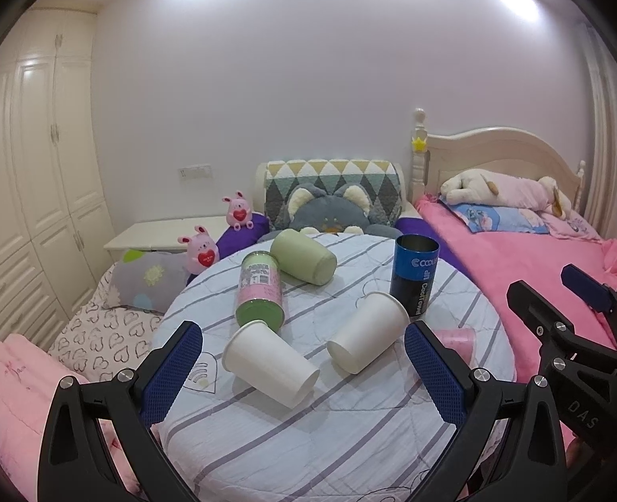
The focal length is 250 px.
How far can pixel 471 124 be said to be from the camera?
3.476ft

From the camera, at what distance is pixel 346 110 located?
112.9cm

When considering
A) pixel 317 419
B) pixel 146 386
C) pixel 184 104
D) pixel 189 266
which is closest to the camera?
pixel 146 386

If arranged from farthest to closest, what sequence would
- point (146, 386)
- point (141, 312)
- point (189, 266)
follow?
1. point (141, 312)
2. point (189, 266)
3. point (146, 386)

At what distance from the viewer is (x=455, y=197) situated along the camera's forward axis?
1046 mm

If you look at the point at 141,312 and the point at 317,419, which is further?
the point at 141,312

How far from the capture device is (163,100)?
1.118 m

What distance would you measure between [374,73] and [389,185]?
0.617 m

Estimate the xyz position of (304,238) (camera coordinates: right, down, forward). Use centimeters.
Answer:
(-0.6, -2.3, 44.0)

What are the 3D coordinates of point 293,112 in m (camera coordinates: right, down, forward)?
(-0.076, -0.734, 1.157)

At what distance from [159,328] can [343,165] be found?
1.100 m

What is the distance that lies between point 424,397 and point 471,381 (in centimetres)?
21.2

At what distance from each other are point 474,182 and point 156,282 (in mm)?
1651

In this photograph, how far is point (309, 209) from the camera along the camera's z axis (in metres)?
1.057

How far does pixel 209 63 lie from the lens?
1013 millimetres

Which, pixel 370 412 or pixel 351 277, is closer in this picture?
pixel 370 412

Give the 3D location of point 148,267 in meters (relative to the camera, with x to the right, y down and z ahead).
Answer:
(-0.789, 0.083, 1.021)

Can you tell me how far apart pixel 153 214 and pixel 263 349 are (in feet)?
5.656

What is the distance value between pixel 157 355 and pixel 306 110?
132.7 cm

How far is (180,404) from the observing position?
8.46 inches

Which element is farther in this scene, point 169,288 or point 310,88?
point 310,88

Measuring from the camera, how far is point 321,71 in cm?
102.8

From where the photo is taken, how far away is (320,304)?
1.254 feet
